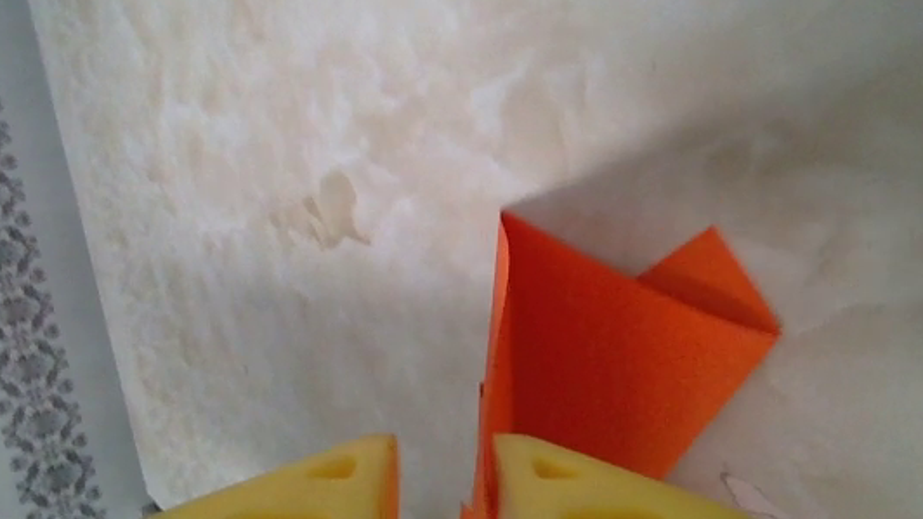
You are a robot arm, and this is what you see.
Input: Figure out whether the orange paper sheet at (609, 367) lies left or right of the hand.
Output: Right
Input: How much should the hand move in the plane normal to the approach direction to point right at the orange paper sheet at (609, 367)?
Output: 3.7 cm to the right / 2.5 cm down
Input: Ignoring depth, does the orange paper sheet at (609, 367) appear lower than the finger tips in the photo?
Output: No
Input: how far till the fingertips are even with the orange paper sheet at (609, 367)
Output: 5.2 cm
